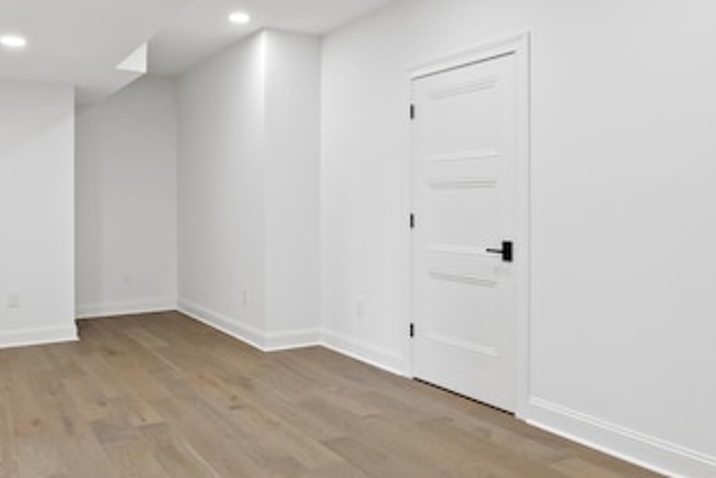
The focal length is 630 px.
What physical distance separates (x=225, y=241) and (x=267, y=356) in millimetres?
1371

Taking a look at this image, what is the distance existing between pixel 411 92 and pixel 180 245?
3.70 meters

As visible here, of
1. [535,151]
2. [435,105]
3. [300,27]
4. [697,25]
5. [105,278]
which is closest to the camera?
[697,25]

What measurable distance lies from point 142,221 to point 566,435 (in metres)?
5.05

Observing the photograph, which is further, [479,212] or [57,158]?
[57,158]

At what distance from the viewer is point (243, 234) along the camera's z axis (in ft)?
17.7

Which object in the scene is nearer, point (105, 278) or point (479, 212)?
point (479, 212)

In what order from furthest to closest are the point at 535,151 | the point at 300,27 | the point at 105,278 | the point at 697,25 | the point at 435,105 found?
the point at 105,278
the point at 300,27
the point at 435,105
the point at 535,151
the point at 697,25

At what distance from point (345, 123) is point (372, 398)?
216 centimetres

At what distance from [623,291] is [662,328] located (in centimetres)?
23

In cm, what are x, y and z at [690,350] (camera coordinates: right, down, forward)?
(140, 47, 279)

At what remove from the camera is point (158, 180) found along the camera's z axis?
6863 millimetres

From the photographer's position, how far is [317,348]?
515cm

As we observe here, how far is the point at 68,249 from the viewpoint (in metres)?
5.40

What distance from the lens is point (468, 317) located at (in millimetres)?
3906

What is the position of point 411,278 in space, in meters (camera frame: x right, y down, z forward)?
(0.35, 0.26, 4.35)

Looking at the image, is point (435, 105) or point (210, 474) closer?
point (210, 474)

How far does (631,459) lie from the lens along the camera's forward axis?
302 cm

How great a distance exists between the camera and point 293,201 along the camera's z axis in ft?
16.8

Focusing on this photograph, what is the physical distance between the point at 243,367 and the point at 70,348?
5.46 ft

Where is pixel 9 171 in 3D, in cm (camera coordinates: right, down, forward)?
(-295, -57, 509)

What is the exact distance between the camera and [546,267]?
3.39 m

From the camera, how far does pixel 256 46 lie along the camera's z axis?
5013mm
